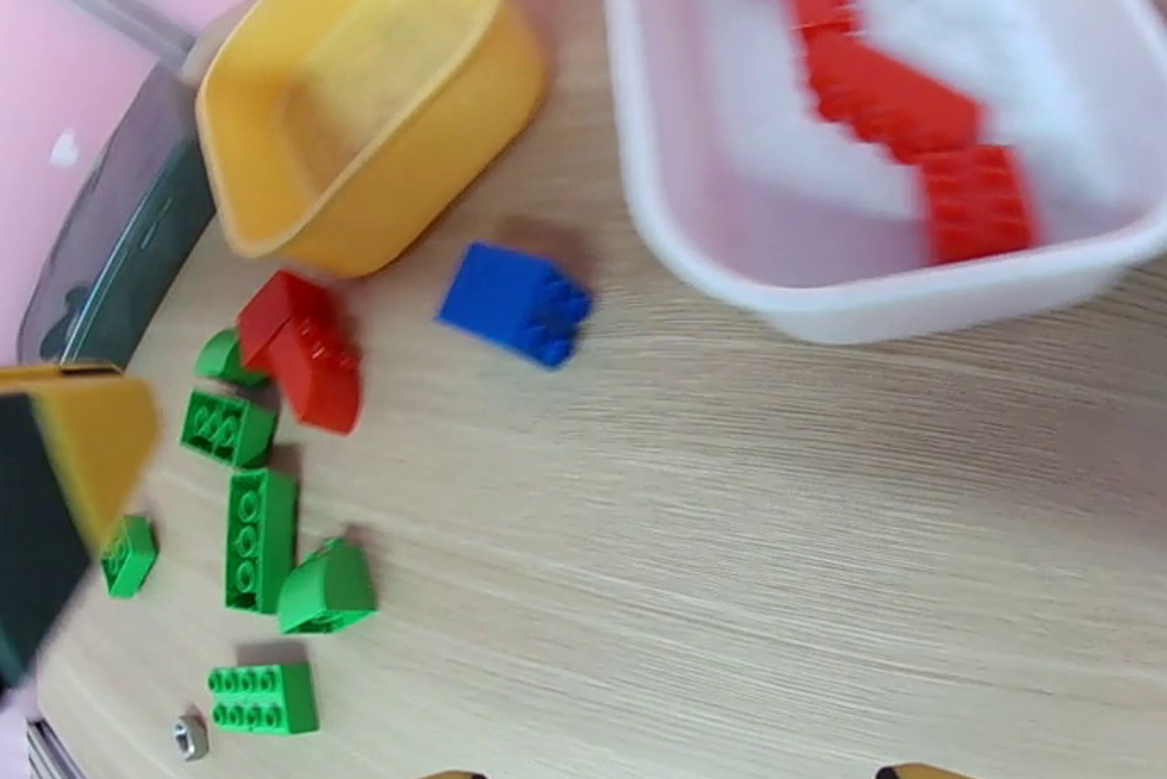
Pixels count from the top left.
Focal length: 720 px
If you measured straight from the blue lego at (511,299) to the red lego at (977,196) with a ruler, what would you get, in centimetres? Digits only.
15
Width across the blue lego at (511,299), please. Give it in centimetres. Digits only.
3
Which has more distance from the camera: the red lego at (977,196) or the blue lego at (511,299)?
blue lego
